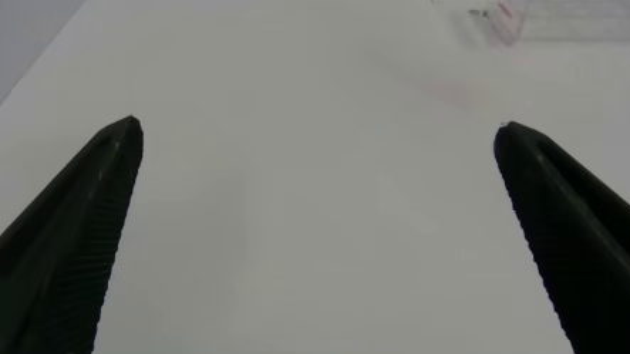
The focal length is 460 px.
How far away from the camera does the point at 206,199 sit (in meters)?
0.311

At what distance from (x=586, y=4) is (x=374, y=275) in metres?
0.418

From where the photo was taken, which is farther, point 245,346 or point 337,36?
point 337,36

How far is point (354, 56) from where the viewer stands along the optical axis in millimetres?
441

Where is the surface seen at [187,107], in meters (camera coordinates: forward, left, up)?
(0.378, 0.108, 0.059)

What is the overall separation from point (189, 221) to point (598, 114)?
335mm

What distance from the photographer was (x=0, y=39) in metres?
0.369

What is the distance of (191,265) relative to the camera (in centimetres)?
27.6

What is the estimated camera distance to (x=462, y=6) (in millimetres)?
518

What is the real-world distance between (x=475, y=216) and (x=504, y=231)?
0.061ft

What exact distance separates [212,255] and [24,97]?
24.7cm

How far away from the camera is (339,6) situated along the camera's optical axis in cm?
51.2

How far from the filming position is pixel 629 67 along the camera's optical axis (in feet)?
1.449

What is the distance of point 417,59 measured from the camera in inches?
17.30

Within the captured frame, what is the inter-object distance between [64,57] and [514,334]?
43.8 centimetres

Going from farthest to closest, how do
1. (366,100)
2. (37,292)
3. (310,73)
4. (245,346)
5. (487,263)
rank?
(310,73) → (366,100) → (487,263) → (245,346) → (37,292)

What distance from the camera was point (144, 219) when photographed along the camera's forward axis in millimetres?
297

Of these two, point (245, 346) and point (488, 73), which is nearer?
point (245, 346)

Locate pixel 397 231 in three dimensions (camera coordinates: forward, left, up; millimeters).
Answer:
(300, -52, -34)

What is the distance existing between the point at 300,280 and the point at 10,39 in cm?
34.0

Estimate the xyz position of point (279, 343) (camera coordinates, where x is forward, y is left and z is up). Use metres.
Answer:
(0.247, 0.019, -0.088)

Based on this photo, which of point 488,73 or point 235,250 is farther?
point 488,73

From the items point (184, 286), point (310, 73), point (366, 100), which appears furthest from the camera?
point (310, 73)
